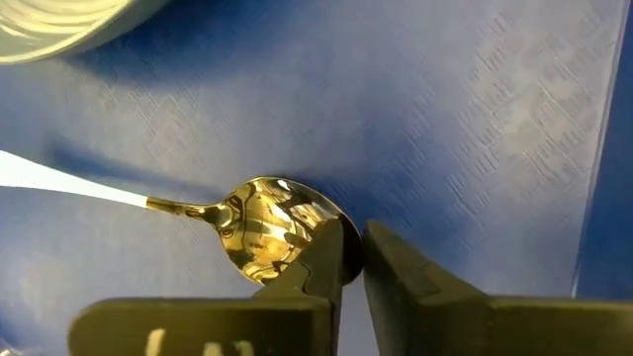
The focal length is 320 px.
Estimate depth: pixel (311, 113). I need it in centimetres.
The depth is 12.8 centimetres.
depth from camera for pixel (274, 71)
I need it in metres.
Around 0.128 metres.
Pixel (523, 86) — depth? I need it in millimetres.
The camera is 104 millimetres from pixel (523, 86).
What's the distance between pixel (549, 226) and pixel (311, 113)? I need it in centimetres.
That's roughly 9.3 centimetres.
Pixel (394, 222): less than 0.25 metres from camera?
yes
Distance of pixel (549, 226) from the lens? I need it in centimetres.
10.5 centimetres or so.
